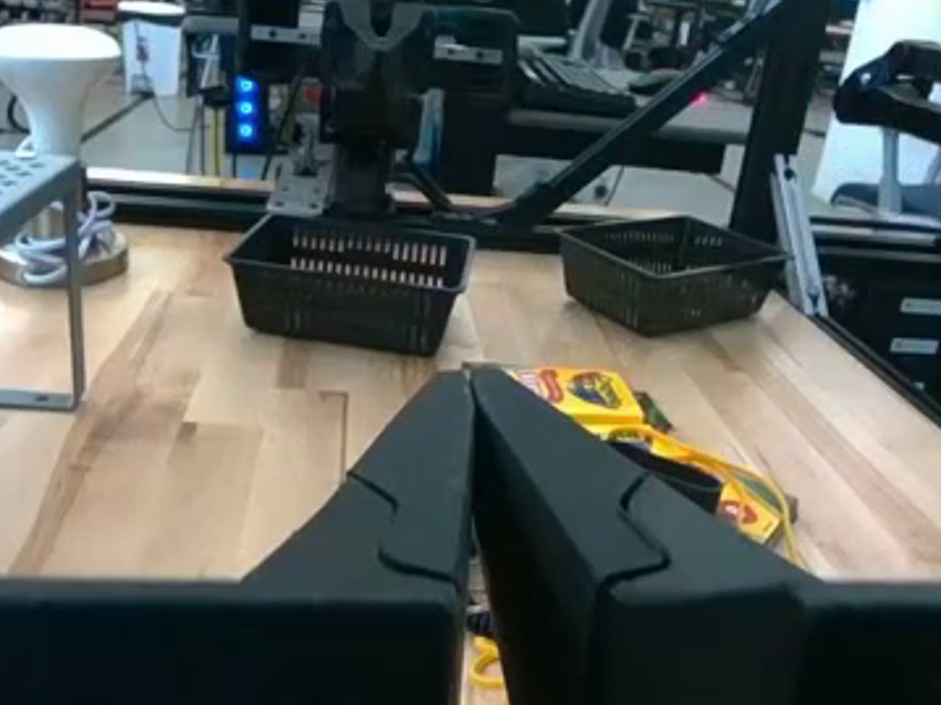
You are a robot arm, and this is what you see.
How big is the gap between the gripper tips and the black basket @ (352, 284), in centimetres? 43.1 cm.
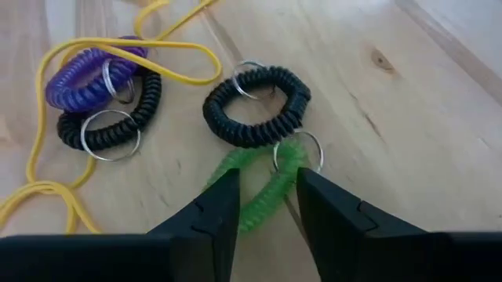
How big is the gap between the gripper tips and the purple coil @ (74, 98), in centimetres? 9.7 cm.
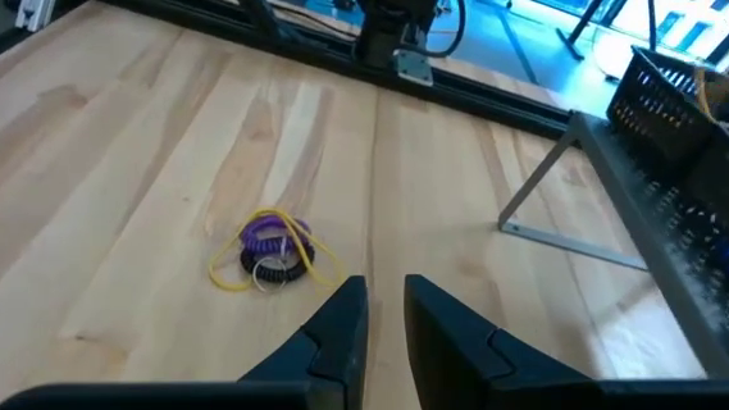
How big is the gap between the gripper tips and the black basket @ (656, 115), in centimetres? 28.0 cm.
